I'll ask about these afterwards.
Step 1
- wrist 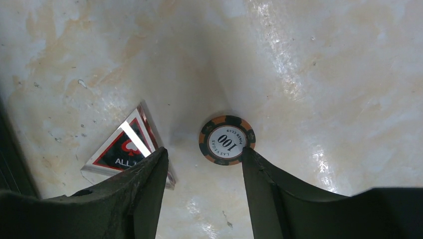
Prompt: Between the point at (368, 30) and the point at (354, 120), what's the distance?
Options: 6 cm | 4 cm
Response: 6 cm

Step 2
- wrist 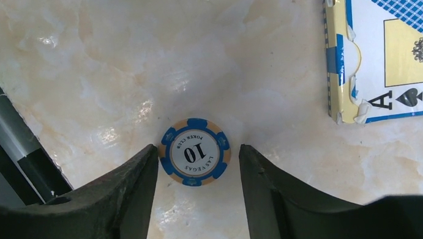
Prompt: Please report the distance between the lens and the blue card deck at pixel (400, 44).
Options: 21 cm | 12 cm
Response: 12 cm

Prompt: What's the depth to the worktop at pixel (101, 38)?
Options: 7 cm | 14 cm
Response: 14 cm

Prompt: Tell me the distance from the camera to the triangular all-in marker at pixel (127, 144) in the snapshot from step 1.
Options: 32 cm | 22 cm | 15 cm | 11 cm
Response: 15 cm

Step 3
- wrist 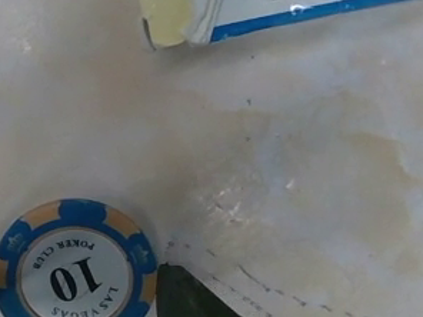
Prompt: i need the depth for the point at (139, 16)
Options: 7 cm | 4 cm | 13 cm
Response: 13 cm

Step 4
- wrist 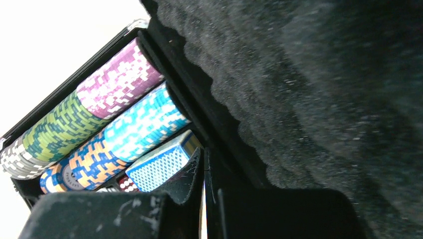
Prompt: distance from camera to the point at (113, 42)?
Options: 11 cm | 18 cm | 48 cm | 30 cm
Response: 18 cm

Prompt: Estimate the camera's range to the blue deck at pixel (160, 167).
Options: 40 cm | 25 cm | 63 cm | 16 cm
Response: 16 cm

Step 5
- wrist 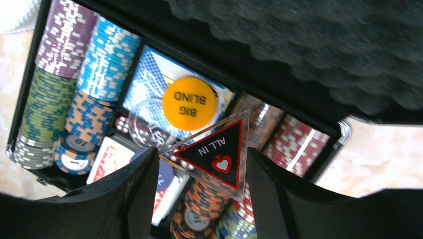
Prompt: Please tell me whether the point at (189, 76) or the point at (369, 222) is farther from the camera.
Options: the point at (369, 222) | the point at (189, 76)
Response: the point at (189, 76)

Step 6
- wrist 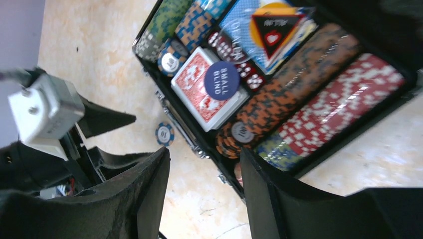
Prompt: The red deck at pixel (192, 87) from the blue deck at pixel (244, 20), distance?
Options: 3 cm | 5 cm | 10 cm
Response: 10 cm

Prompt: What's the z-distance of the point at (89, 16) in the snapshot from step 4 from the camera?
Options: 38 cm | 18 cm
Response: 18 cm

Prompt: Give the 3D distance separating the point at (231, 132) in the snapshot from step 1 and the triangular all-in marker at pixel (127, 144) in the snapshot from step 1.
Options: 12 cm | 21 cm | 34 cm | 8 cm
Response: 8 cm

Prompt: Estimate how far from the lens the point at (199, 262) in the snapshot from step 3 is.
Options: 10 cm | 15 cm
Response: 15 cm

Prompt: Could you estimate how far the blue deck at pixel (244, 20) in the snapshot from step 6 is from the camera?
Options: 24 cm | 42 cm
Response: 24 cm

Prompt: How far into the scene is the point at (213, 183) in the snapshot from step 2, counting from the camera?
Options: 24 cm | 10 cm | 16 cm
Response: 16 cm

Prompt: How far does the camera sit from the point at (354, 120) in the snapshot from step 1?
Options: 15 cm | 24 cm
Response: 15 cm

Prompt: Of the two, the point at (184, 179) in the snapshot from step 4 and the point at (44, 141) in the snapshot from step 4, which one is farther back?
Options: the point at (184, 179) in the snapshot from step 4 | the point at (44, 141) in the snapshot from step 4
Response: the point at (44, 141) in the snapshot from step 4

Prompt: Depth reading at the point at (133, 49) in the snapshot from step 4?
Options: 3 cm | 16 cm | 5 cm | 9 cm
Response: 16 cm

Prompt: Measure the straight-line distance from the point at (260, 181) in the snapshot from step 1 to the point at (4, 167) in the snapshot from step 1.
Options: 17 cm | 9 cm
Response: 17 cm

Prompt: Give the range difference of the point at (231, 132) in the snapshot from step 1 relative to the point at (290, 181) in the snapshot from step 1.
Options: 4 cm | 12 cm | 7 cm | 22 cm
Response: 7 cm

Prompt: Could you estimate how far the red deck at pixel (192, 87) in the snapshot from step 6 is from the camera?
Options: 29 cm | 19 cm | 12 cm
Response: 29 cm

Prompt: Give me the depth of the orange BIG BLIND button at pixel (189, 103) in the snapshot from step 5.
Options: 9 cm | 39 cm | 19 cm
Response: 19 cm

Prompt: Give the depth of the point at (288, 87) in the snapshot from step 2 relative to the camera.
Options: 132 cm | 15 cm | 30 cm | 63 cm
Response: 15 cm

